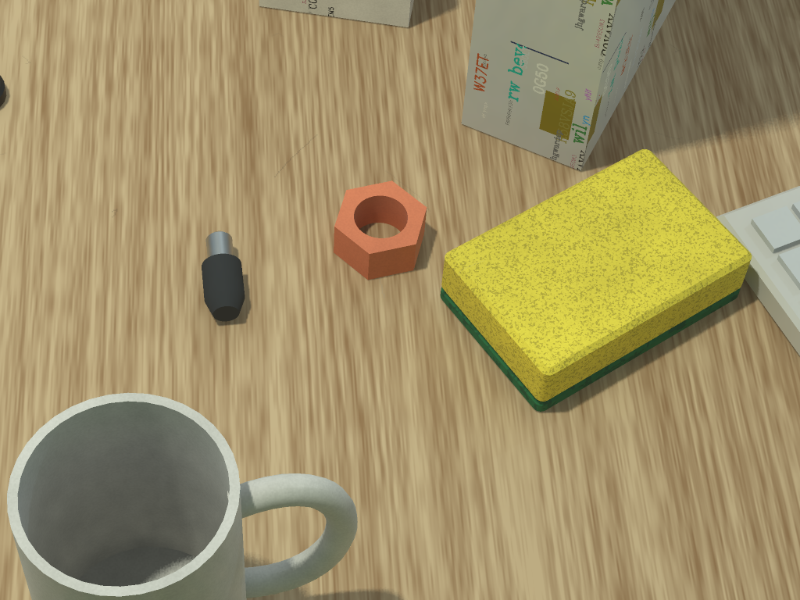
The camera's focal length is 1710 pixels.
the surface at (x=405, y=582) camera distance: 586 mm.
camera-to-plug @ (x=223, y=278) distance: 638 mm.
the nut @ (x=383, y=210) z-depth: 669 mm.
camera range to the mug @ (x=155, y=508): 562 mm.
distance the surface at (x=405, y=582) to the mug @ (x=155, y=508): 90 mm.
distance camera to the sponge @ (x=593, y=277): 631 mm.
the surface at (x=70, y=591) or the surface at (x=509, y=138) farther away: The surface at (x=509, y=138).
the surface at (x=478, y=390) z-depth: 633 mm.
